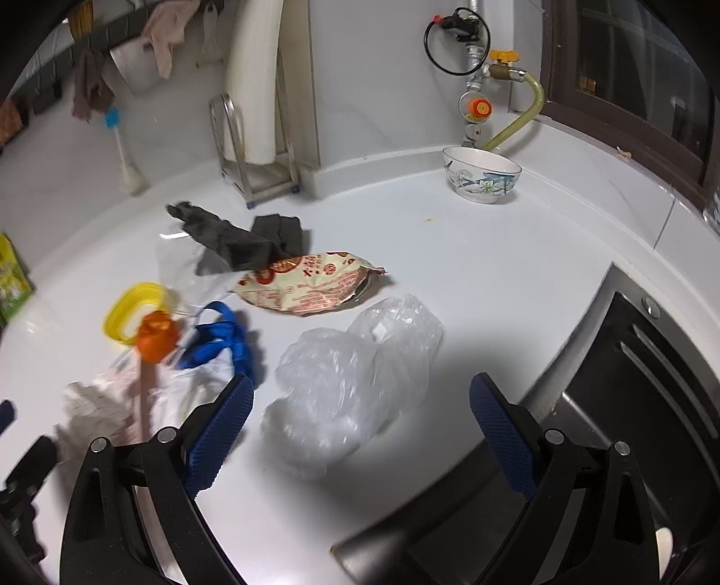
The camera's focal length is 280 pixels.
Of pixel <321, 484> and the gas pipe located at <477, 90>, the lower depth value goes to pixel <321, 484>.
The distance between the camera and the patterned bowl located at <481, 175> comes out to 11.8 inches.
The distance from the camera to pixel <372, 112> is 12.5 inches.
